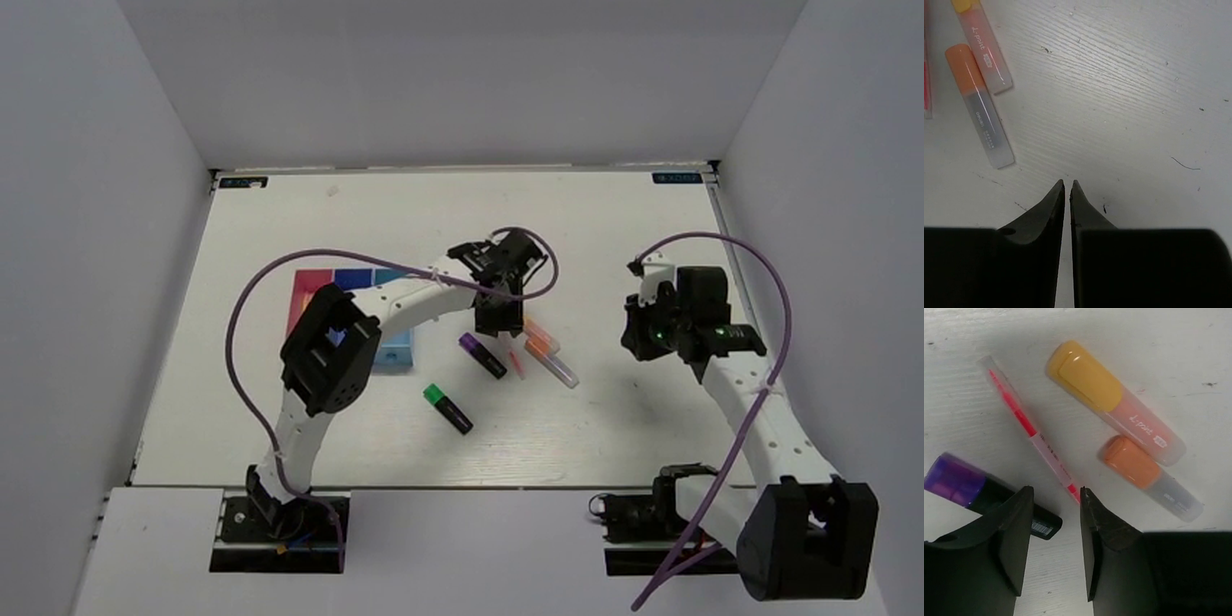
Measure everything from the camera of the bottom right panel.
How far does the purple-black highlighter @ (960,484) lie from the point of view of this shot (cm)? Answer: Estimated at 15.6 centimetres.
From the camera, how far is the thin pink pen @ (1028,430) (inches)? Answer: 6.5 inches from the camera.
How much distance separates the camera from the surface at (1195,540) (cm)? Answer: Looks like 3.4 centimetres.
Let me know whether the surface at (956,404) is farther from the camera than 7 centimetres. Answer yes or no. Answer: yes
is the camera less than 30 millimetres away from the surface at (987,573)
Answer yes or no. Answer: no
